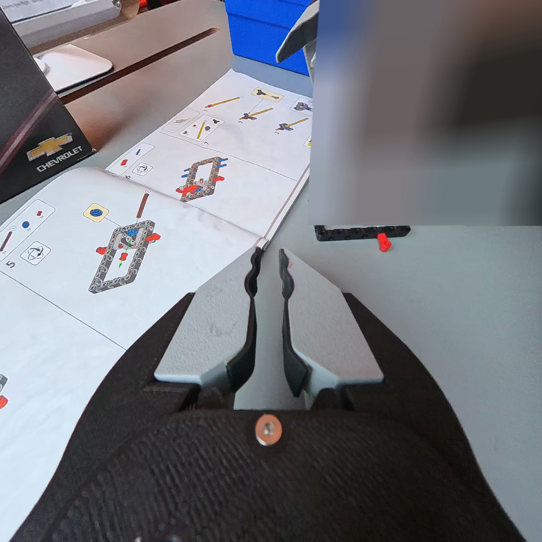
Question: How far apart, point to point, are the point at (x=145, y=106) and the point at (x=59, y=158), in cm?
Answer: Just about 13.7 centimeters.

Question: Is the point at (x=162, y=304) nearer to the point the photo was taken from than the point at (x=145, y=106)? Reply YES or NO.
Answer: YES

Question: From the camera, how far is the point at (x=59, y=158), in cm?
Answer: The point at (x=59, y=158) sits about 23.0 centimeters away.

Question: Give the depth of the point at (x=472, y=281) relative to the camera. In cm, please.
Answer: The camera is 20.1 centimeters from the point at (x=472, y=281).

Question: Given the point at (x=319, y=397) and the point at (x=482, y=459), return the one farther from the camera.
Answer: The point at (x=482, y=459) is farther.

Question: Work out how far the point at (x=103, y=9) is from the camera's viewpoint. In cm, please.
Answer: I'd say 27.5 centimeters.

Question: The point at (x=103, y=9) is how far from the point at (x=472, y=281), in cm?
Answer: About 50.6 centimeters, straight-line.

